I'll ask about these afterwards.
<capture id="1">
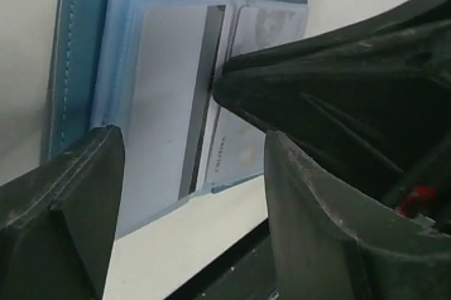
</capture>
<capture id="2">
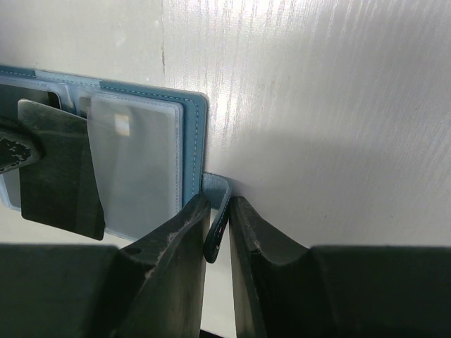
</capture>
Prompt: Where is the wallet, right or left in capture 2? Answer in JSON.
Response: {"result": "left"}

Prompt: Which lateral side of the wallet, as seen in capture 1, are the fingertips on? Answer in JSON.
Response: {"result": "right"}

